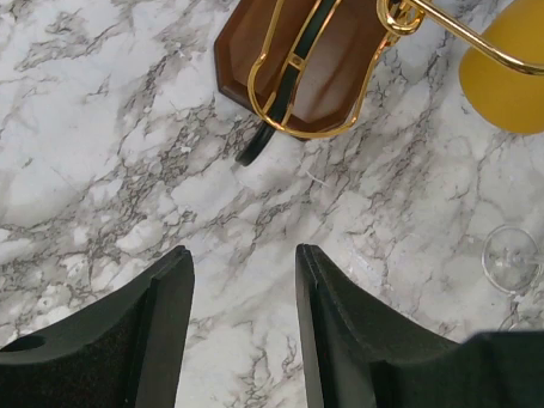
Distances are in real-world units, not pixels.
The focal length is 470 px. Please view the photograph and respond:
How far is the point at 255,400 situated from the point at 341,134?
24.9 centimetres

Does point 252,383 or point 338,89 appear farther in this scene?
point 338,89

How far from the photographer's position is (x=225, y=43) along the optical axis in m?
0.416

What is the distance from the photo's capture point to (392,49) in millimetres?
466

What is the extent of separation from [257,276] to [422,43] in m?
0.289

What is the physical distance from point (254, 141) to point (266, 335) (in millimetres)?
171

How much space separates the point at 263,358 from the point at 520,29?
0.310m

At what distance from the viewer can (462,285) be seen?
1.498 ft

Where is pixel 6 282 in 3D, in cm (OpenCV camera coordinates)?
(-20.7, 6.1, 36.1)

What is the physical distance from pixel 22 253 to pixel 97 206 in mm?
67

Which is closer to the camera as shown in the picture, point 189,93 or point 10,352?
point 10,352

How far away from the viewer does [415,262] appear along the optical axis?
44.7 centimetres

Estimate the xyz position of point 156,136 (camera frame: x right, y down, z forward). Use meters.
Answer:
(-0.100, -0.058, 0.401)

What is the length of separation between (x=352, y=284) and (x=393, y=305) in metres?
0.353

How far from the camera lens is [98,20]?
0.400m

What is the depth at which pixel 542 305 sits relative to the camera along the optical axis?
476mm

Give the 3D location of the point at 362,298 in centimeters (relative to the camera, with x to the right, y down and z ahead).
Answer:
(1.9, 2.0, 9.9)

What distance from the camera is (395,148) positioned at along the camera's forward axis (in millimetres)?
455

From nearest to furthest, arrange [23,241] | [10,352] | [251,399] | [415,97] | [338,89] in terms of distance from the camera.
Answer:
[10,352], [23,241], [251,399], [338,89], [415,97]

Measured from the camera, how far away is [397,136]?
0.457 m

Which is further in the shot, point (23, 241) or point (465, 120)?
point (465, 120)

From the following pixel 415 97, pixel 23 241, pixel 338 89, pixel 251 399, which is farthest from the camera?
pixel 415 97

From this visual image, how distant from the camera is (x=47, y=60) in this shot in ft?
1.267
